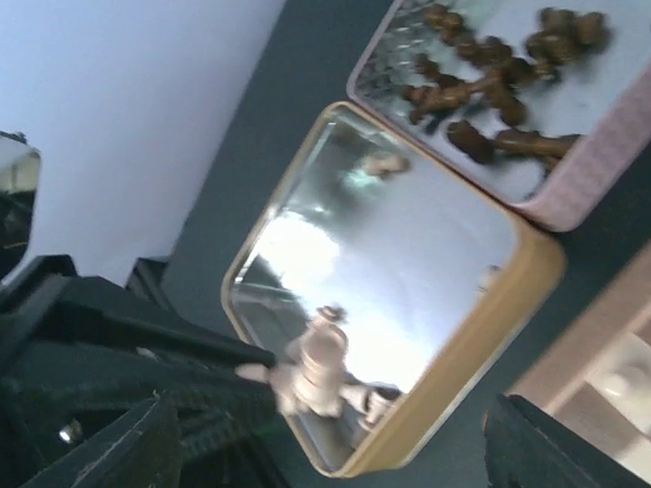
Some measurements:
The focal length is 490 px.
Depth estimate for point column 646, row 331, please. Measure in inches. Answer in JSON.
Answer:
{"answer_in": 8.4}
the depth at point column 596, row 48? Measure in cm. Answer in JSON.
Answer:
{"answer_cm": 27.8}
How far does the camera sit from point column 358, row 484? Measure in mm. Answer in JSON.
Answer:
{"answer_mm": 330}
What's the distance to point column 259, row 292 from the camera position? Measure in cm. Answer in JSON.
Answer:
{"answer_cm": 41.0}
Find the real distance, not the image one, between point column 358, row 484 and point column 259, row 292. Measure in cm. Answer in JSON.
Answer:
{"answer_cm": 16.6}
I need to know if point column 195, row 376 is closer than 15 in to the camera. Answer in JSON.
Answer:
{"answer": true}
